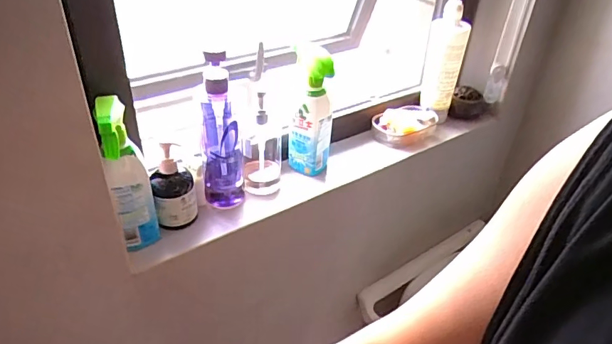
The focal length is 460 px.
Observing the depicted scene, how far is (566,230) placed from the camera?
230 millimetres

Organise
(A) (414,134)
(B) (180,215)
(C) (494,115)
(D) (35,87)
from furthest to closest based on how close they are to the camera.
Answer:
(C) (494,115) → (A) (414,134) → (B) (180,215) → (D) (35,87)

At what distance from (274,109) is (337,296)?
1.847ft

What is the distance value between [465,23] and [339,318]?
2.334 feet

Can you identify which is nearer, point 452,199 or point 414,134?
point 414,134

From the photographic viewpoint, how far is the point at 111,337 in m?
0.730

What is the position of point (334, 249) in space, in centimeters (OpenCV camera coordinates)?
(5.9, 16.3, 96.2)

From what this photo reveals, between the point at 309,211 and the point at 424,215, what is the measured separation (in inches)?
14.00

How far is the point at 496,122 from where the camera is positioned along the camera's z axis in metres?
1.040

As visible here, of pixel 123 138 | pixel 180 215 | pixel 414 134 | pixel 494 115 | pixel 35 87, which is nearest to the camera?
pixel 35 87

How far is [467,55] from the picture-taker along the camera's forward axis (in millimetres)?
1020

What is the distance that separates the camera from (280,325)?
1011mm

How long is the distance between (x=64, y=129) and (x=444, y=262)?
3.163 ft

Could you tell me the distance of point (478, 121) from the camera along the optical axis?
1019 millimetres

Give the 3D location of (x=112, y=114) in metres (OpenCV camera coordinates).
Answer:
(-0.257, -0.076, 0.612)

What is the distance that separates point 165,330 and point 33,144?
431 millimetres

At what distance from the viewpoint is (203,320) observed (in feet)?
2.801

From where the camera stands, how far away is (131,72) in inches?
52.07

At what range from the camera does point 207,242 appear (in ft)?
2.318

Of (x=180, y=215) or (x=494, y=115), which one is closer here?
(x=180, y=215)

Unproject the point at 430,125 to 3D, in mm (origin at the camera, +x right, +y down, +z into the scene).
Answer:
(258, -97, 959)

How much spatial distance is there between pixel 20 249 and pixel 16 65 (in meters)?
0.261

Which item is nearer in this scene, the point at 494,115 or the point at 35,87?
the point at 35,87
